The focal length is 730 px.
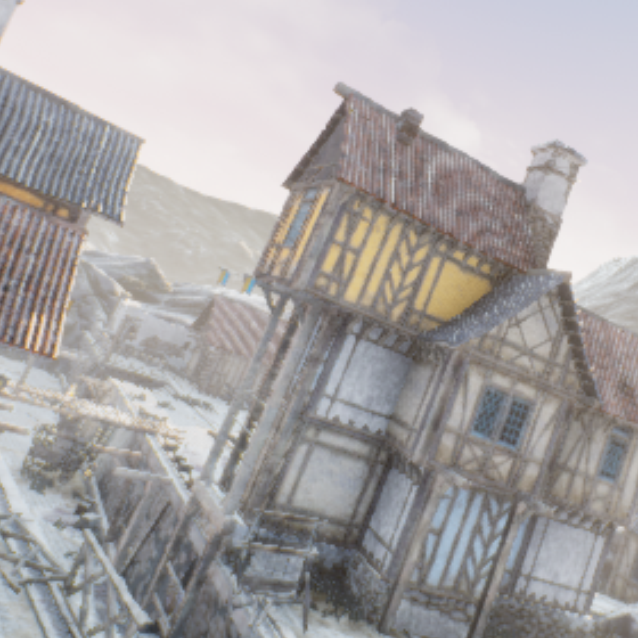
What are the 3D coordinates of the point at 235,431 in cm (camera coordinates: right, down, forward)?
(-374, 548, 3981)

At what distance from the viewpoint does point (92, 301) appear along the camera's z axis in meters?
61.7

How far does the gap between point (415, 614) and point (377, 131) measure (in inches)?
512

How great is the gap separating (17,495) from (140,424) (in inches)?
478

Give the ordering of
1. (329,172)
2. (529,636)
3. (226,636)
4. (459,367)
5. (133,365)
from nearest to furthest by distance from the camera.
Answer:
(226,636) < (459,367) < (329,172) < (529,636) < (133,365)

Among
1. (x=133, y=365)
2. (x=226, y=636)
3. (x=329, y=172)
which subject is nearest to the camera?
(x=226, y=636)

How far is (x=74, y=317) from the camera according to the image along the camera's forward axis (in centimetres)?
6009

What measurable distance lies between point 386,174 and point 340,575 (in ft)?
36.0

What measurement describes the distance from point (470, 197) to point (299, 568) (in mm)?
11165

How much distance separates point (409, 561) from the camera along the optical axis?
19.0 meters

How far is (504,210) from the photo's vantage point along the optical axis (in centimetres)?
2244

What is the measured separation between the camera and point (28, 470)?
3349 cm

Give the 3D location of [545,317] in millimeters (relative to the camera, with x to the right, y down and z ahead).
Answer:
(6415, -13, 19818)

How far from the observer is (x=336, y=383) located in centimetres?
2064

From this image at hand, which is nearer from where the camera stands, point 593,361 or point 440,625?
point 440,625

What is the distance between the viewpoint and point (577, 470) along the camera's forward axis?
860 inches

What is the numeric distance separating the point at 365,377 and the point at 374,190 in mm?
5270

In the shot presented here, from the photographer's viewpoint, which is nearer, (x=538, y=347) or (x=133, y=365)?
(x=538, y=347)

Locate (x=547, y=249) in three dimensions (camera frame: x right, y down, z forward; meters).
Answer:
(7.66, -2.28, 23.21)

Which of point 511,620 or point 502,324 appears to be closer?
point 502,324

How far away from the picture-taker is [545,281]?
63.8 ft

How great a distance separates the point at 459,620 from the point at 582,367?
7.37 metres

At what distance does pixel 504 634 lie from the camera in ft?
71.1
